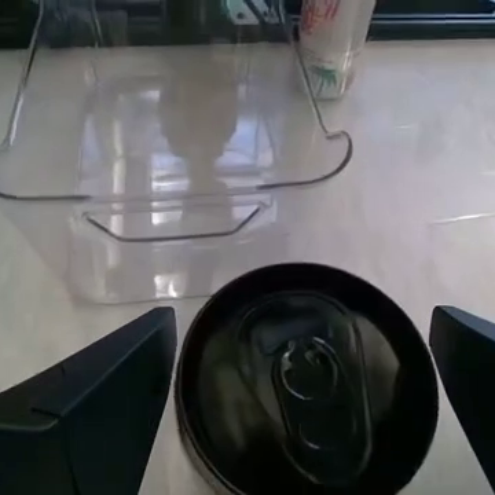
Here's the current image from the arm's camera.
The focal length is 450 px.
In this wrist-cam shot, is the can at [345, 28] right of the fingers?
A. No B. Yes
B. Yes
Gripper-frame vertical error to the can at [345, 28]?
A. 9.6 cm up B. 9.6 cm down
A. 9.6 cm up
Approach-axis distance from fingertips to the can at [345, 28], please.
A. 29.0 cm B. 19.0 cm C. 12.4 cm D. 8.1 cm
A. 29.0 cm
